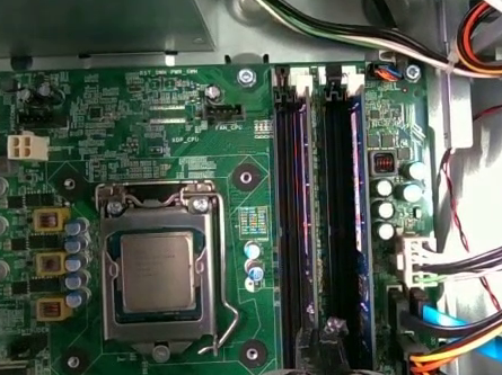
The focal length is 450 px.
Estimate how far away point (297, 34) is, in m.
0.204
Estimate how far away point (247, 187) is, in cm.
19.2
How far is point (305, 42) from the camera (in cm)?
20.3
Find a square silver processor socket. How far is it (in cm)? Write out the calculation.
Pixel: (158, 260)
Opposite edges: (155, 234), (159, 311)
Size in pixels = sqrt((159 - 155)^2 + (311 - 234)^2) = 77 px
True size ≈ 3.2 cm
Distance from the camera = focal length * true size / size in pixels = 450 * 3.2 / 77 = 18.7 cm
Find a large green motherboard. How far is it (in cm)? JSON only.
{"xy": [109, 274], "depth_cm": 18.3}
